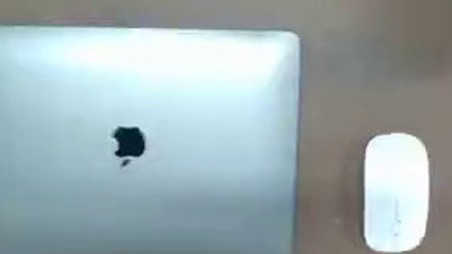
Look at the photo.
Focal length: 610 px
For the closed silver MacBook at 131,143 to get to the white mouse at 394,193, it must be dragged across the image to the right.
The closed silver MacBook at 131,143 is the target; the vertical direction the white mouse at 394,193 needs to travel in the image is up.
